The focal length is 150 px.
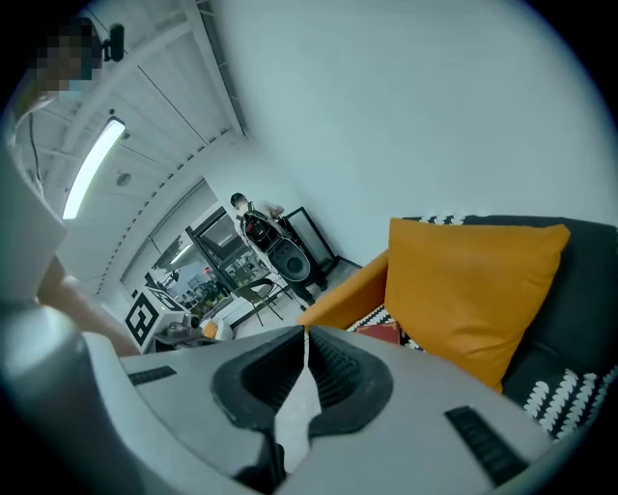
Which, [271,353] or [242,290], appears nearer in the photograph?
[271,353]

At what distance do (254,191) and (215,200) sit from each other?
593 mm

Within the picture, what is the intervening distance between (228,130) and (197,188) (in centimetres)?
88.3

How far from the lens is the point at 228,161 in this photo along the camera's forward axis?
162.8 centimetres

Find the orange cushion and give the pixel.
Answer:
(472, 281)

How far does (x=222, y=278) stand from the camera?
211.9cm

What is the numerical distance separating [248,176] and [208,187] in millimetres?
617

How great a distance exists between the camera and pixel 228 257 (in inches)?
82.74

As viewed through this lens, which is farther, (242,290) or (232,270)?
(232,270)

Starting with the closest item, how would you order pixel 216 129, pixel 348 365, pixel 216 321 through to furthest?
1. pixel 348 365
2. pixel 216 129
3. pixel 216 321

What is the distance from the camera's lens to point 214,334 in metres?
1.525

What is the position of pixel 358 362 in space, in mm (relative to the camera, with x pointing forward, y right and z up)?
(60, 24, -57)

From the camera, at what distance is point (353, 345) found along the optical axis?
7.2 cm

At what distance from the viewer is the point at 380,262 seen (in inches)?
23.75

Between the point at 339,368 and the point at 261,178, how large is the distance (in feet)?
6.829

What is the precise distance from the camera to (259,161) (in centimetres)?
172.0

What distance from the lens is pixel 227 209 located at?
1.796 meters

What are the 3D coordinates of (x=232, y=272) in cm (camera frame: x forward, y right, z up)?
(217.4, -126.5, -39.0)
